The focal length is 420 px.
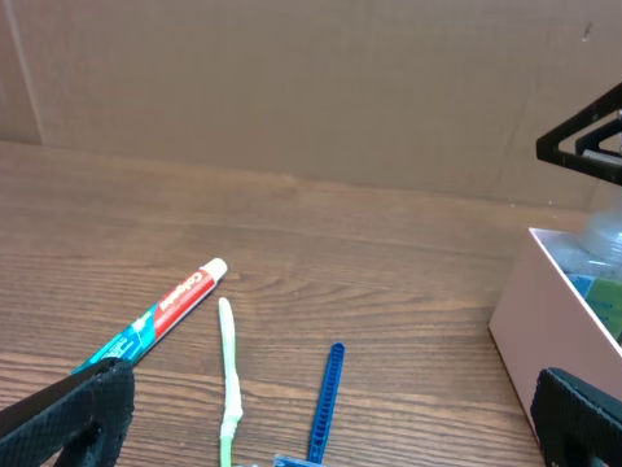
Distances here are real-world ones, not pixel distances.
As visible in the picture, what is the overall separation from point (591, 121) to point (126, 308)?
0.366m

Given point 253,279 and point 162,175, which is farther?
point 162,175

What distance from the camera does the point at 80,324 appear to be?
33.4 cm

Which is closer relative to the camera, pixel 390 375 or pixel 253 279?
pixel 390 375

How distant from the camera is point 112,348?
11.87 inches

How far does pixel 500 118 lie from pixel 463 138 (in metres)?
0.054

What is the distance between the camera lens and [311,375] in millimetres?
308

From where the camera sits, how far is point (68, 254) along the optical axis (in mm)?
412

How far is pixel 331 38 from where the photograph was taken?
522mm

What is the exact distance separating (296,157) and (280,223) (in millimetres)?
147

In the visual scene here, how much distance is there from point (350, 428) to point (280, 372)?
0.065 metres

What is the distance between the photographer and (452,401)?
0.971ft

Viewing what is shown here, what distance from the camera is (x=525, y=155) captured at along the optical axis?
1.884ft

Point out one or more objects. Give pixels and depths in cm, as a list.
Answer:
- bottle (616, 261): 27.1 cm

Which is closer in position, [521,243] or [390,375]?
[390,375]

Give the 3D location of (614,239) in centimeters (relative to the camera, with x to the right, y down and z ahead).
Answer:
(20.4, 0.4, 27.0)

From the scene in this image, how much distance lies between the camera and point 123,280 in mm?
385

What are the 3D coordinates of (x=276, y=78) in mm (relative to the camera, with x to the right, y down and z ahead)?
(-45, -203, 553)
